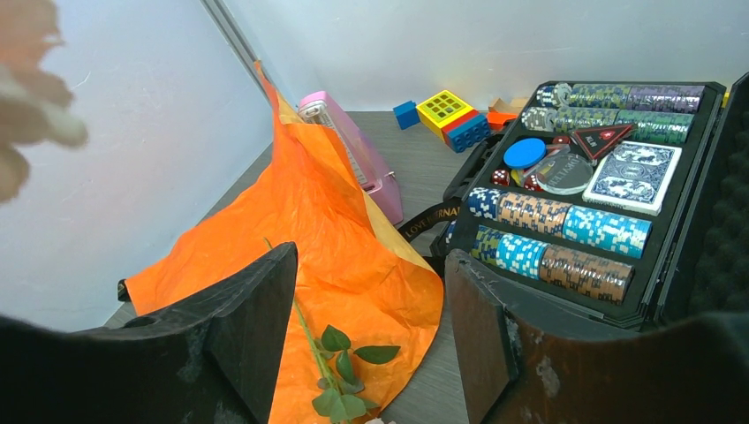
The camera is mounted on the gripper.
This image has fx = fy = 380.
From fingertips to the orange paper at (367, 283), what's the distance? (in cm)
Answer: About 31.8 centimeters
